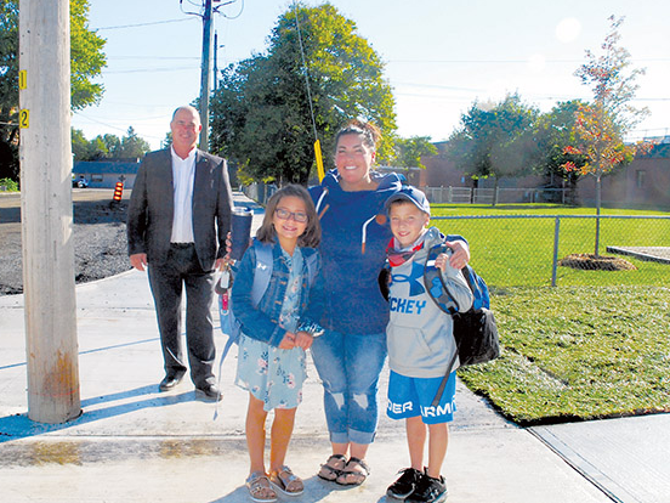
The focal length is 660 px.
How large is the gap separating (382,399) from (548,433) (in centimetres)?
112

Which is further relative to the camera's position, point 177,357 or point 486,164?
point 486,164

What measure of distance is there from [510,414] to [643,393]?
43.7 inches

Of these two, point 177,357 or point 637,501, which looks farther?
point 177,357

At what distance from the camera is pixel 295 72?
28.8m

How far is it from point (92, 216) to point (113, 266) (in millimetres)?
14828

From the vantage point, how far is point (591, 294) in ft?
28.7

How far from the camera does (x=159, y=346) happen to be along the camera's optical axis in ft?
19.2

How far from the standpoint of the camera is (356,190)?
3.36 metres

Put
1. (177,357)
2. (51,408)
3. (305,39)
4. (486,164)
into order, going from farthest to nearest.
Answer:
(486,164) > (305,39) > (177,357) > (51,408)

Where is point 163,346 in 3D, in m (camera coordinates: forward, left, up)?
(4.65, 1.23, -0.68)

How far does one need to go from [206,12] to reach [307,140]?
13.2 metres

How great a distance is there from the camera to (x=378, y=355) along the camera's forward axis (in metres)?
3.32

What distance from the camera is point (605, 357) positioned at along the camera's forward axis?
563cm

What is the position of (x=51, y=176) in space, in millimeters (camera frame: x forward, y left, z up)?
(3736, 1650, 435)

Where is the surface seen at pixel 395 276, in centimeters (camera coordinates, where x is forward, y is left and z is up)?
(317, -28, -12)

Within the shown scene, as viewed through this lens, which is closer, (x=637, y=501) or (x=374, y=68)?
(x=637, y=501)

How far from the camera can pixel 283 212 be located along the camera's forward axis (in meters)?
3.11

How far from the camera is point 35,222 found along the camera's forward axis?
374 centimetres

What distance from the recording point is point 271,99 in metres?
29.2

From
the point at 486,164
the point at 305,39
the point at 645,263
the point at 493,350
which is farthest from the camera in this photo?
the point at 486,164

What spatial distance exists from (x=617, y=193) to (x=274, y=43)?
96.7 feet

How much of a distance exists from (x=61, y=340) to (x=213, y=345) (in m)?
1.06
